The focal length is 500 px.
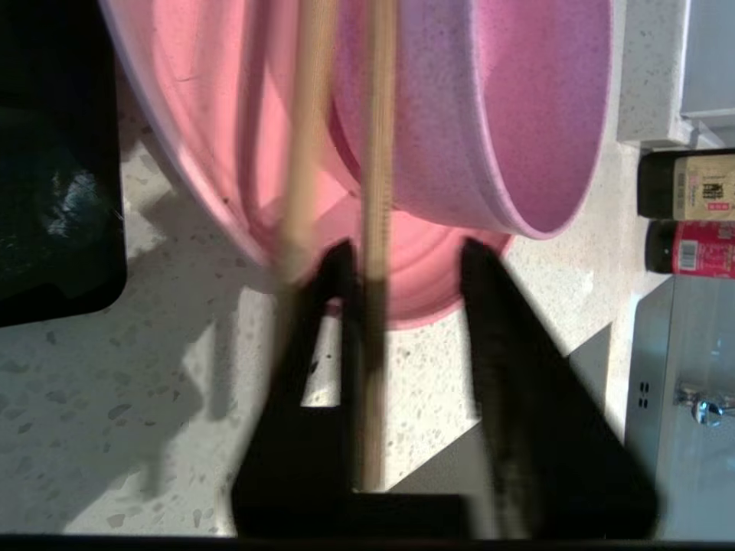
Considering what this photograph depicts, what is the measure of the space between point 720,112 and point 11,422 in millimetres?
462

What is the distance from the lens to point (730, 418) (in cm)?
83.5

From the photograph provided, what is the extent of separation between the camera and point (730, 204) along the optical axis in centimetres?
43.6

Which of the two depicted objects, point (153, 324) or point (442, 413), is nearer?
point (153, 324)

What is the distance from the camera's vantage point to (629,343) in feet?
1.771

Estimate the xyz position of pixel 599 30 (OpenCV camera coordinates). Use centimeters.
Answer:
(7.6, -8.0, 16.3)

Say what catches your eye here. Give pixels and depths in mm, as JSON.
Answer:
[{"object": "pink plate", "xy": [422, 298], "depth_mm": 172}, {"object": "pink bowl", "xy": [498, 115], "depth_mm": 186}]

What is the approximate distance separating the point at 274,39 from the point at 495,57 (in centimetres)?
8.7

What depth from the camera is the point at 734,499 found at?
0.858 m

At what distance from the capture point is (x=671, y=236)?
51.3 cm

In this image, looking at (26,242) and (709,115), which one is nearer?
(26,242)

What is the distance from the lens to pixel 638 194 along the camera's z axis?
477 millimetres

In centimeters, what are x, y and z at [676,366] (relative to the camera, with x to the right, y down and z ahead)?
(52.9, 15.6, 85.2)

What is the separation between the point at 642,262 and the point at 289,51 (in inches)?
20.04

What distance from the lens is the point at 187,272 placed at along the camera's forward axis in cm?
12.7

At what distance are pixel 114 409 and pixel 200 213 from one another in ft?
0.171

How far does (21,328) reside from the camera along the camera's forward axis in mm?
99

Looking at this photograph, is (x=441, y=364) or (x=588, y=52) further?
(x=441, y=364)
